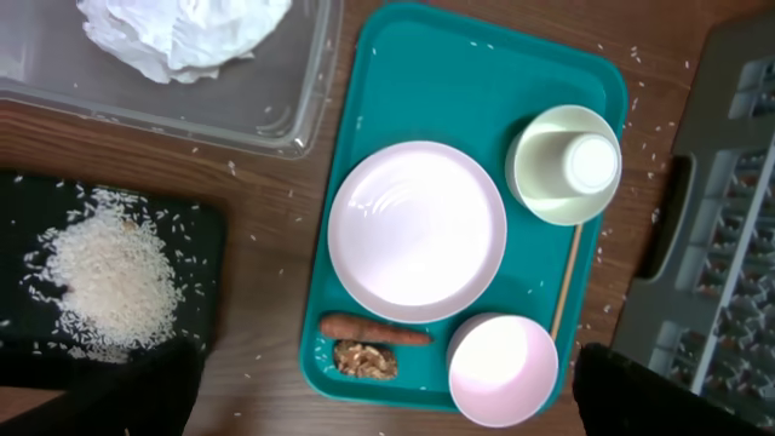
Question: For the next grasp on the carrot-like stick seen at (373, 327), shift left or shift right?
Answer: left

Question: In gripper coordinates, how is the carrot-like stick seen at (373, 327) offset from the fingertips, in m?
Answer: left: 0.016, down: 0.205 and forward: 0.243

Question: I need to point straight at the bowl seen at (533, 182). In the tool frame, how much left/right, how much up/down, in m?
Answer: right: 0.141 and down: 0.065

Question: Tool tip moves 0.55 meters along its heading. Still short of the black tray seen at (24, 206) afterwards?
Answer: No

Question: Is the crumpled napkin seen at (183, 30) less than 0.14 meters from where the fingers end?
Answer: No

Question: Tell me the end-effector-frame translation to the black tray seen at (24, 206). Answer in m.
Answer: left: 0.333, down: 0.075 and forward: 0.254

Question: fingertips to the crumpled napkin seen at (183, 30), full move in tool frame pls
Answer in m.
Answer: left: 0.171, up: 0.070 and forward: 0.289

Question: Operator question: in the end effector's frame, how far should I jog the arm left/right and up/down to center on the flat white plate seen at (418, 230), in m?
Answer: right: 0.031 and down: 0.123

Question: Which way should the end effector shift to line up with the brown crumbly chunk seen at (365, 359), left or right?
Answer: left

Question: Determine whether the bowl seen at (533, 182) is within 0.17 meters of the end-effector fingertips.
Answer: No

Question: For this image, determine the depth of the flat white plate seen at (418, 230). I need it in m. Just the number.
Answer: 0.419

